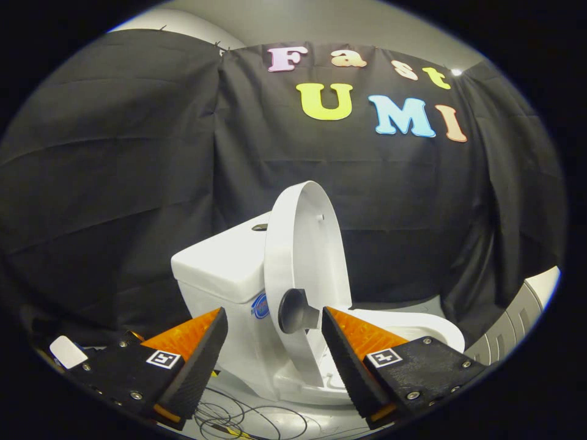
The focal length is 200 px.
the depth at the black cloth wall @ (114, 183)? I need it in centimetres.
57.1 centimetres
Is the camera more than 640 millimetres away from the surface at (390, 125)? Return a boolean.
true
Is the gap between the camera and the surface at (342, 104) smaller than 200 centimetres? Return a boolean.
true
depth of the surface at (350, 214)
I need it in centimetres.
98.9 centimetres
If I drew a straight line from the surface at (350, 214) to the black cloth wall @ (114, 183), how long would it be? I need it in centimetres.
111.7 centimetres
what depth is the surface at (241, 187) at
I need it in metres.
1.044 metres
